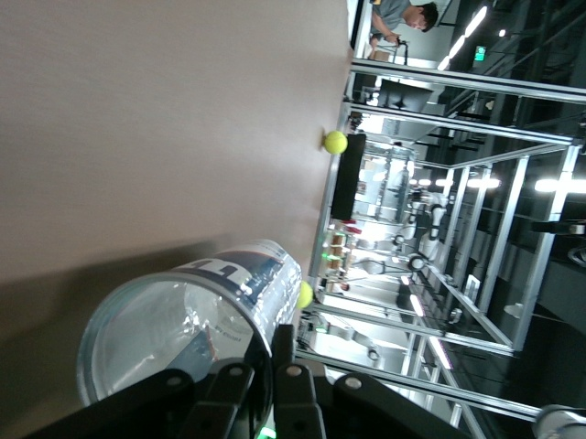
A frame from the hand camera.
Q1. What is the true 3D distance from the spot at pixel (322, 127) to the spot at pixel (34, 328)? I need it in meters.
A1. 0.898 m

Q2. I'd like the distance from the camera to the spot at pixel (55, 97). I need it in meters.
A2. Estimated at 0.127 m.

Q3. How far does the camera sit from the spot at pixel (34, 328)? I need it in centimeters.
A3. 13.9 cm from the camera.

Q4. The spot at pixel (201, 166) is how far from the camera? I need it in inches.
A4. The spot at pixel (201, 166) sits about 10.3 in away.

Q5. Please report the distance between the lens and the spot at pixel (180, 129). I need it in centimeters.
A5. It's roughly 22.0 cm from the lens.

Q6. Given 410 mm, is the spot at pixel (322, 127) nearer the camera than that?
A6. nope

